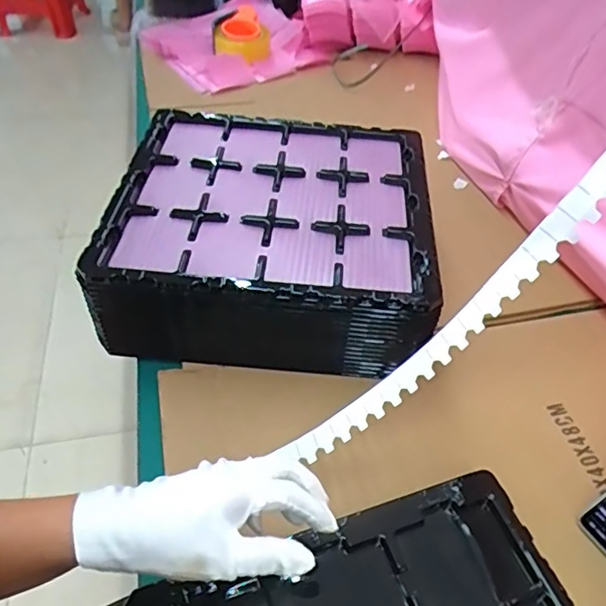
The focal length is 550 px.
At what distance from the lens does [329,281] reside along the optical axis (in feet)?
1.911

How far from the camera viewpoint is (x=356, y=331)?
1.937 feet

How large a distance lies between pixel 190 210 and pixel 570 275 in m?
0.518

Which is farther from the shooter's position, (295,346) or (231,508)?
(295,346)

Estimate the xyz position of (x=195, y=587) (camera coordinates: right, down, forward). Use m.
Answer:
(-0.085, 0.225, 0.435)

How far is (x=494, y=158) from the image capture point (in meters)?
0.851

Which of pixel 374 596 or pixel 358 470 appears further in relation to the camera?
pixel 358 470

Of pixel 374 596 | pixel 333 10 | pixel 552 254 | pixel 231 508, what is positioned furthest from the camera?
pixel 333 10

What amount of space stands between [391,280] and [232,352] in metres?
0.198

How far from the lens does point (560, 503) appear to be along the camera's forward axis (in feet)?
1.851

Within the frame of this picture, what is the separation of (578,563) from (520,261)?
0.302m

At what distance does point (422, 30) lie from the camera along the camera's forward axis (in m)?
1.187

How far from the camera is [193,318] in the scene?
59.6 cm

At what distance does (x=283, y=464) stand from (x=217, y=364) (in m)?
0.249

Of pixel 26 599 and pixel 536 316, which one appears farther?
pixel 536 316

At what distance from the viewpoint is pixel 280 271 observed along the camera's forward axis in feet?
1.960

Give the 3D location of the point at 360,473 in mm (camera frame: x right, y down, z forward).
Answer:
(60, 179, 575)

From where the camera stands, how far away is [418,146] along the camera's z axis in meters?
0.776

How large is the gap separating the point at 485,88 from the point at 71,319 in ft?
4.468

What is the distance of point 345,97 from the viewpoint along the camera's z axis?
117.9 centimetres

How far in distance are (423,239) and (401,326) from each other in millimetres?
116

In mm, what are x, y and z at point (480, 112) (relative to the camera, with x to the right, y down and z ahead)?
(283, -303, 874)

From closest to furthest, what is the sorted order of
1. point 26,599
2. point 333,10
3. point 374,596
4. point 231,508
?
point 231,508, point 374,596, point 26,599, point 333,10
